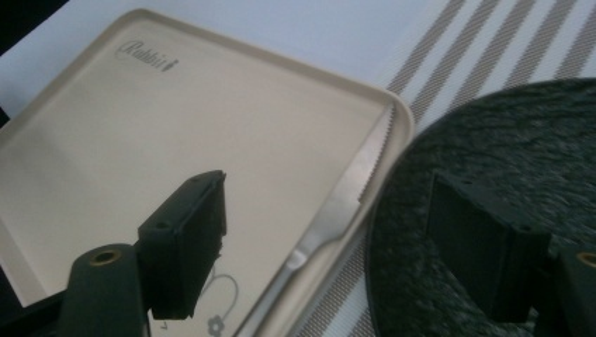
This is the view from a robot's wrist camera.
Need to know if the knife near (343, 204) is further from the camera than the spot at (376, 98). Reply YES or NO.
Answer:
NO
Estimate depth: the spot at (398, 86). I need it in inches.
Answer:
about 9.0 in
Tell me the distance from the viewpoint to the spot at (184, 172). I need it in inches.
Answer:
about 9.6 in
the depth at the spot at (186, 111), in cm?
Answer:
about 27.5 cm
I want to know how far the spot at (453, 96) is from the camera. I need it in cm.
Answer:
about 21.2 cm
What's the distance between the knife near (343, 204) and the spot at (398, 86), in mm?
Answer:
about 104 mm
